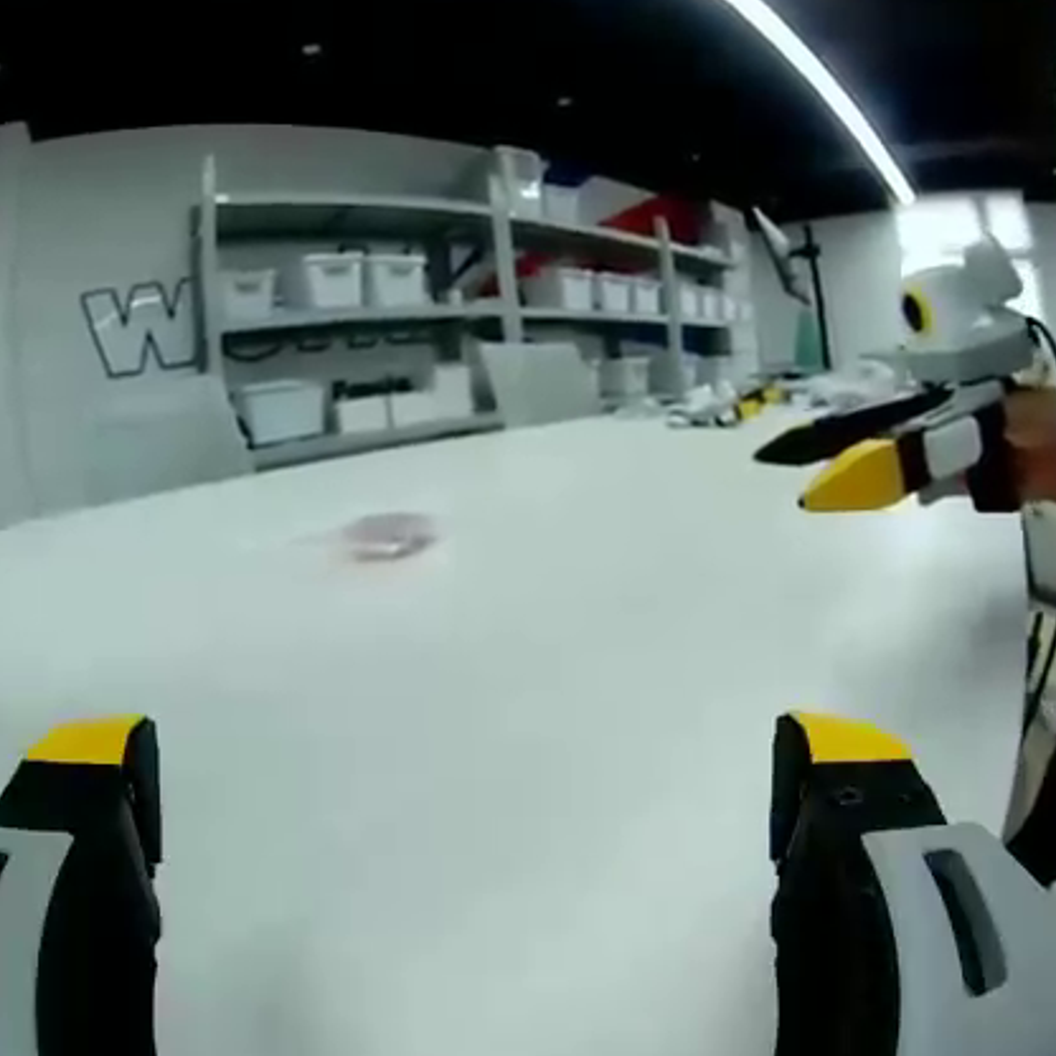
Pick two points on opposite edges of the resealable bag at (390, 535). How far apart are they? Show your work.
Physical size ≈ 8.0 cm
Edges: (344, 540), (435, 532)
Apparent size = √((435 − 344)² + (540 − 532)²) = 91 px
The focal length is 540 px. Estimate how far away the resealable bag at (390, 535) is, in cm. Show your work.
Distance = focal length × physical size / apparent size = 540 × 8.0 / 91 = 47.5 cm
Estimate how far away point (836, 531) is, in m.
0.357
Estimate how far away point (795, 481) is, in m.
0.536
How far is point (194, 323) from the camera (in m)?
1.933
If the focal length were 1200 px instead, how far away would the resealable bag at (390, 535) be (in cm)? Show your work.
Distance = focal length × physical size / apparent size = 1200 × 8.0 / 91 = 105.5 cm
